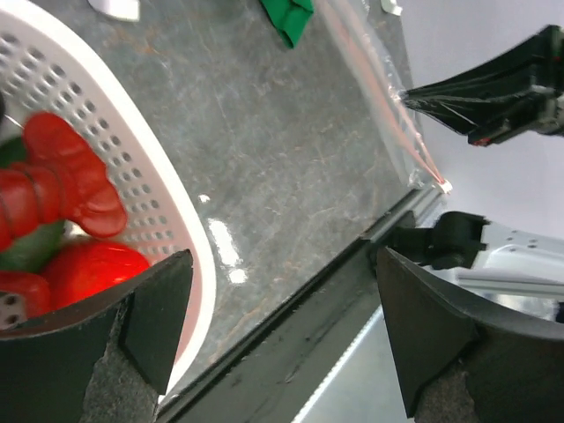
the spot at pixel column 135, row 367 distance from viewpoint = 93 mm
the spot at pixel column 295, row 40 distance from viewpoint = 450 mm
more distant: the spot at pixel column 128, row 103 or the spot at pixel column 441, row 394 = the spot at pixel column 128, row 103
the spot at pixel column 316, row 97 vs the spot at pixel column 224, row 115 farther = the spot at pixel column 316, row 97
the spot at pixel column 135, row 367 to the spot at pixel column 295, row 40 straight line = 449 mm
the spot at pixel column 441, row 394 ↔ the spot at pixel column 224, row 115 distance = 333 mm
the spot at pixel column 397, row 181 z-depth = 674 mm
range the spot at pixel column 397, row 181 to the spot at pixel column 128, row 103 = 564 mm
